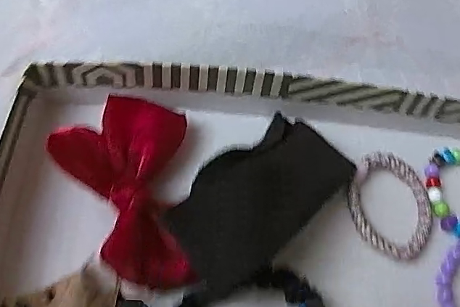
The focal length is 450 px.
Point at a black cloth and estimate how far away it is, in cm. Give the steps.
Pixel: (251, 197)
Edges: (210, 160), (289, 239)
Size in the image = √((289 - 210)² + (239 - 160)²) = 112 px
Real size ≈ 4.9 cm
Depth = focal length · real size / size in the image = 450 · 4.9 / 112 = 19.7 cm
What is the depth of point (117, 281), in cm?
19.8
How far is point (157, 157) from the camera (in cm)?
22.7
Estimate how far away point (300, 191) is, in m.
0.205
